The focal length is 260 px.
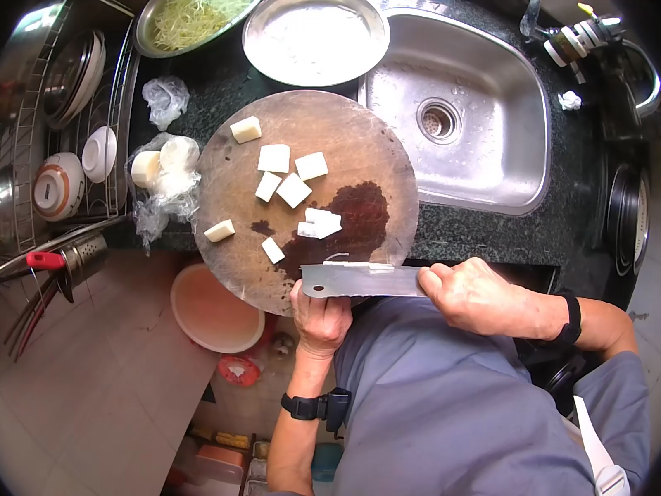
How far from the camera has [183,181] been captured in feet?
0.982

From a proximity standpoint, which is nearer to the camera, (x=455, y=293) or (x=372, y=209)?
(x=455, y=293)

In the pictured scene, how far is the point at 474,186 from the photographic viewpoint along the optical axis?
1.650 ft

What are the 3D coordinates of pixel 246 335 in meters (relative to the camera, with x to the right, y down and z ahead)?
(-0.371, 0.384, 1.030)

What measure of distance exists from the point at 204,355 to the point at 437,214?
122.9 centimetres

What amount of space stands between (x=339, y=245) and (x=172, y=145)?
278 millimetres

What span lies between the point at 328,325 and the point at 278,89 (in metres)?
0.332

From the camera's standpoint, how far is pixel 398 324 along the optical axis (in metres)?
0.364

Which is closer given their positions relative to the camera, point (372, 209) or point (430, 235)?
point (372, 209)

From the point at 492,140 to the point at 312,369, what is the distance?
0.617 meters

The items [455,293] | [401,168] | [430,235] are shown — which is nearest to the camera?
[455,293]

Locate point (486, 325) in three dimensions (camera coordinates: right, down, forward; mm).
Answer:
(165, 79, 222)

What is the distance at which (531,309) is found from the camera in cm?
20.2

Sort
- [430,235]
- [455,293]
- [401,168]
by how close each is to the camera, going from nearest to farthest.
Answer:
[455,293]
[401,168]
[430,235]

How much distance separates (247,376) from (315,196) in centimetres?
129.0

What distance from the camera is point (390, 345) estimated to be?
0.335 m

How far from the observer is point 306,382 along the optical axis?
331 millimetres

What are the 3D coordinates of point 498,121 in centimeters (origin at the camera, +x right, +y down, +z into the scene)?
(40.0, -30.7, 45.2)

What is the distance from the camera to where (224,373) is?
1.230 metres

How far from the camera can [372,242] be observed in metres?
0.336

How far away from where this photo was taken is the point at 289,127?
0.294 meters

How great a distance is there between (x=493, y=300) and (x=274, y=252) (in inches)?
10.76
